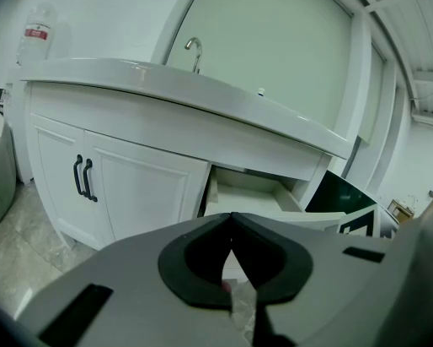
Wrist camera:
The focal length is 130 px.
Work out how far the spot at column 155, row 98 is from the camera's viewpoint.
7.5 in

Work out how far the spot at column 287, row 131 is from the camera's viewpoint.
7.7 in

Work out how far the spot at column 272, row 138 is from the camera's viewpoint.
9.3 in

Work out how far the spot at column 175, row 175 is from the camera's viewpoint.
10.2 in

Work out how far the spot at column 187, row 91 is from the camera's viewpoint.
6.2 in

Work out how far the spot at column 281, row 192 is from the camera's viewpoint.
14.4 in

